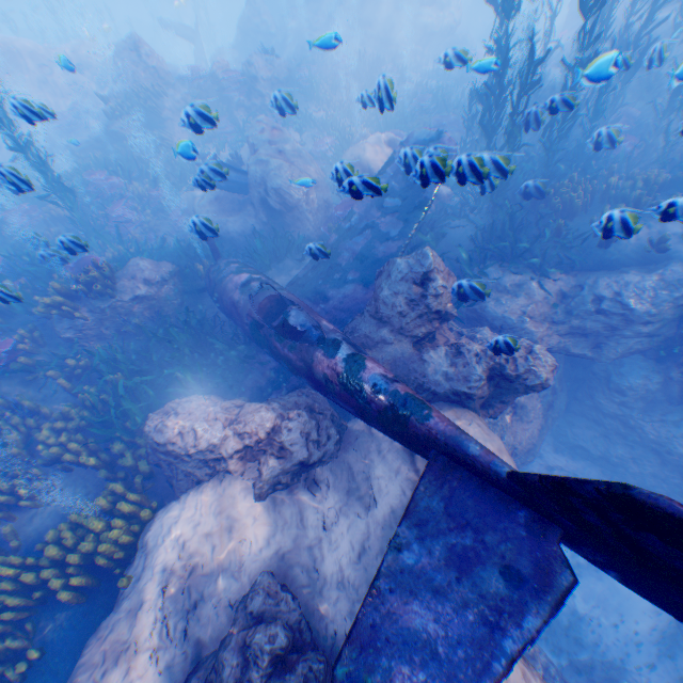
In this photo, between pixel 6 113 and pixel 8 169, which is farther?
pixel 6 113

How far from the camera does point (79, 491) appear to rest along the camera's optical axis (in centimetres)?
636

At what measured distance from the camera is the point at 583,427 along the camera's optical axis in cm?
1063

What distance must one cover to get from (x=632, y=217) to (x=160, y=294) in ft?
32.5

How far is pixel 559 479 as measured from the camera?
281 cm

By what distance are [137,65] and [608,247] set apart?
21.0m

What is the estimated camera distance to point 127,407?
6609 millimetres

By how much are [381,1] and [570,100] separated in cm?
2498

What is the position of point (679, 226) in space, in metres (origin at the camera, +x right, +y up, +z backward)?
(8.28, 2.81, -8.37)

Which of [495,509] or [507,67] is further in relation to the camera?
[507,67]

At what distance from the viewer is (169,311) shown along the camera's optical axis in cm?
892

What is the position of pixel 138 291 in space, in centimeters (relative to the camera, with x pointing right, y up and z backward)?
(-521, 127, -876)

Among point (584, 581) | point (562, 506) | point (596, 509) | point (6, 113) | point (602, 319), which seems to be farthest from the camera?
point (584, 581)

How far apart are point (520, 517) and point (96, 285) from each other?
936 cm

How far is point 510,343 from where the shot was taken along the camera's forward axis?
5.32m

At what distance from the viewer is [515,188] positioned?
32.6 feet

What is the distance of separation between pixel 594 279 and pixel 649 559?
301 inches

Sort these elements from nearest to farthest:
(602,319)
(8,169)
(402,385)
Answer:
(402,385)
(8,169)
(602,319)

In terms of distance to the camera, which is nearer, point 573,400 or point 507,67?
point 507,67

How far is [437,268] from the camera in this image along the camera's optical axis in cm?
613

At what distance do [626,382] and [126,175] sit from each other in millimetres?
19043

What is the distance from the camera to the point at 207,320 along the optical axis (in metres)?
8.94

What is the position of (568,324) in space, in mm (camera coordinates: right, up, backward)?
(5401, 394, -8133)
